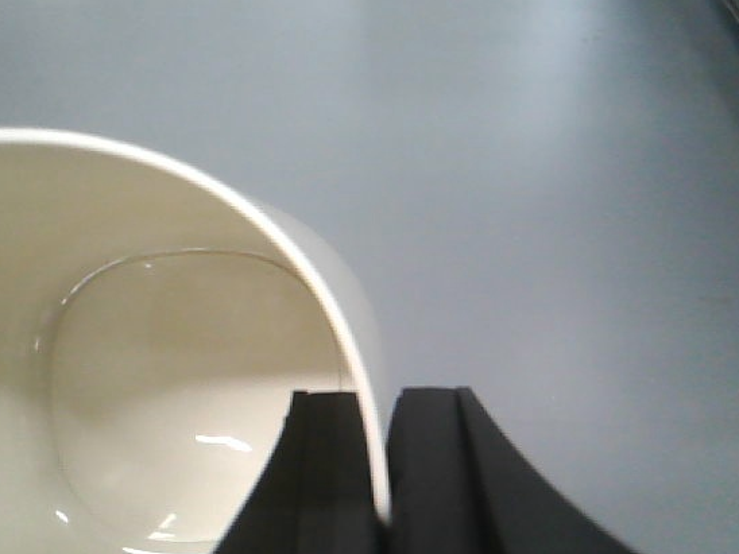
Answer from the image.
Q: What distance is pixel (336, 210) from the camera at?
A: About 1.53 m.
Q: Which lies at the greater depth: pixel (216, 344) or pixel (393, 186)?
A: Pixel (393, 186).
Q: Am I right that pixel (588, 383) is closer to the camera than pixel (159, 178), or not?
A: No.
